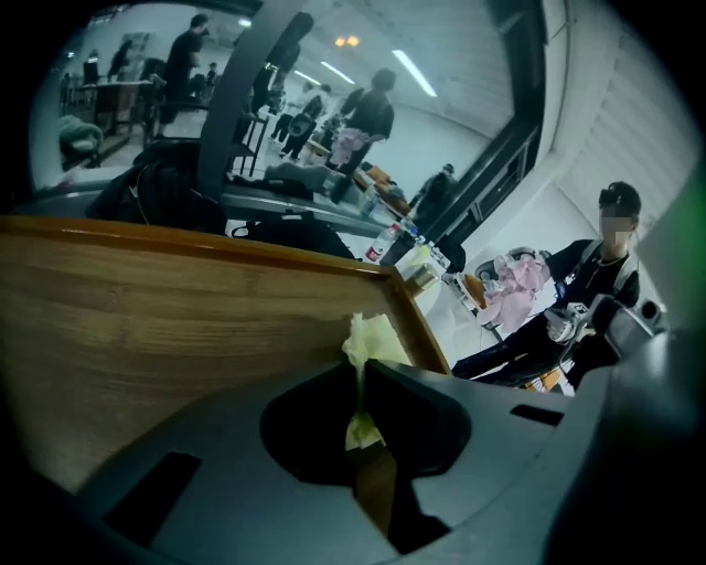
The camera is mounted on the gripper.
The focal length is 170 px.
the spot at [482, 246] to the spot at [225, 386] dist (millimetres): 2687
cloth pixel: [374, 339]
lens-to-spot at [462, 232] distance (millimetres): 2067
